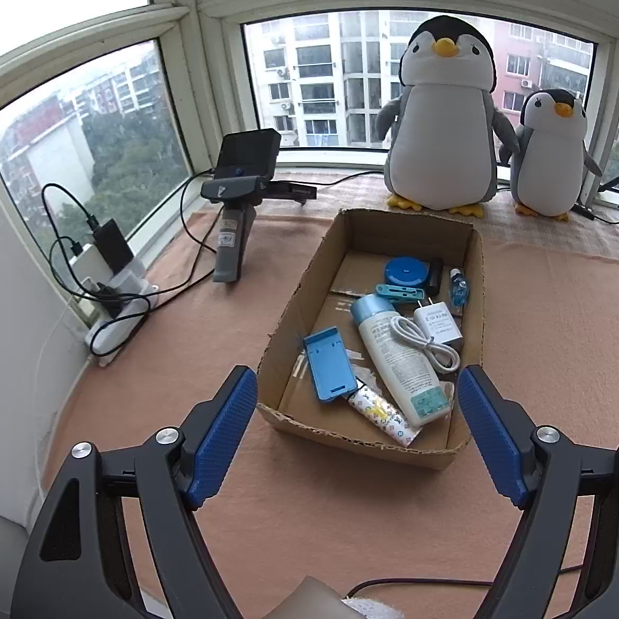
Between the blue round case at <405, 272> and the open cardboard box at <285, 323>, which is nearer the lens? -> open cardboard box
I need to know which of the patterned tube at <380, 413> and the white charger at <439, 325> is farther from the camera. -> white charger
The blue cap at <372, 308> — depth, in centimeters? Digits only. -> 31.5
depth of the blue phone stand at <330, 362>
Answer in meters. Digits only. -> 0.291
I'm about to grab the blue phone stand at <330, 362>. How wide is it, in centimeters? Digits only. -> 3.8
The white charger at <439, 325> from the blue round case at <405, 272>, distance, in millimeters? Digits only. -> 83
